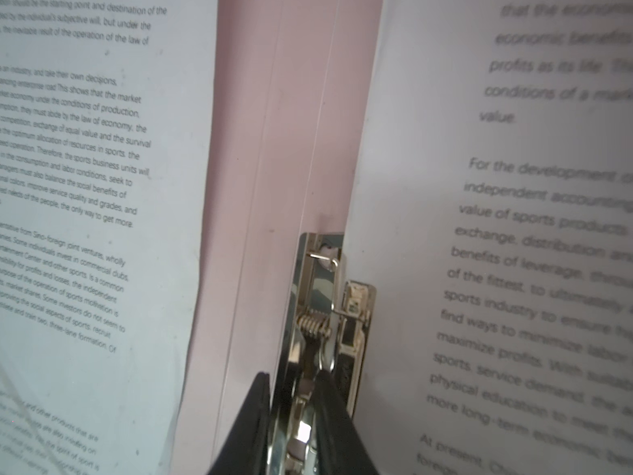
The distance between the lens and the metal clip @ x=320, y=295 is 9.6 centimetres.
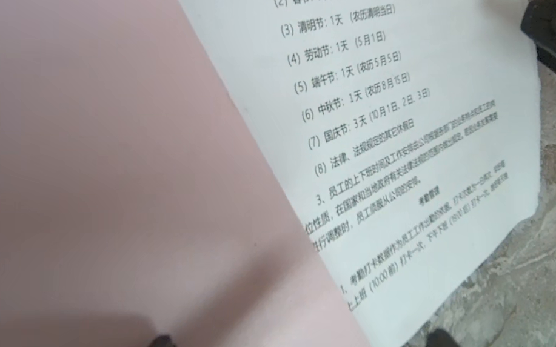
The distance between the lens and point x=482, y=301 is 22.0 centimetres.
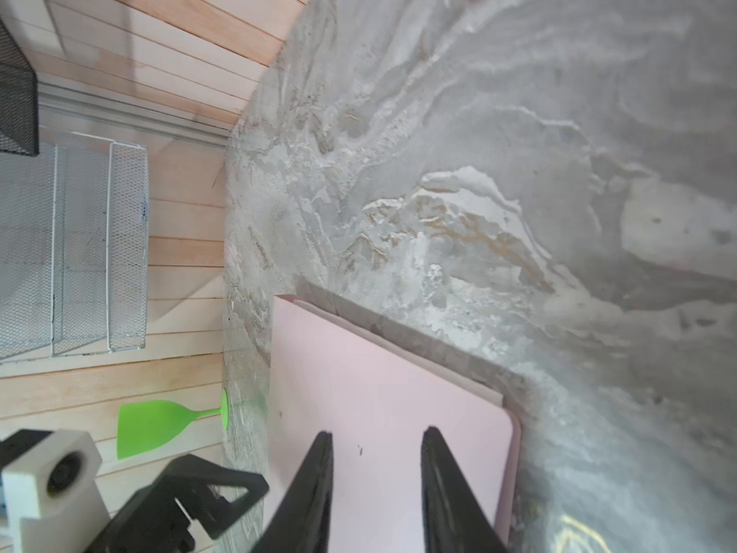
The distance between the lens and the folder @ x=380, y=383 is 16.6 centimetres.
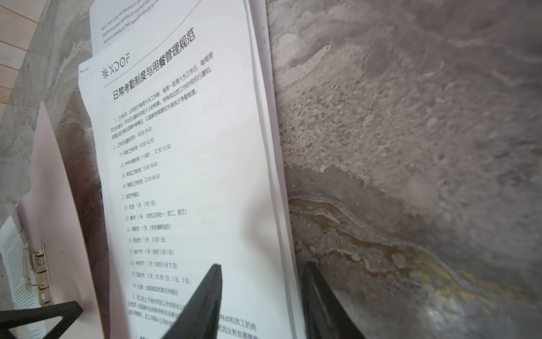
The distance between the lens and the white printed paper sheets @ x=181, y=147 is 14.3 centimetres.
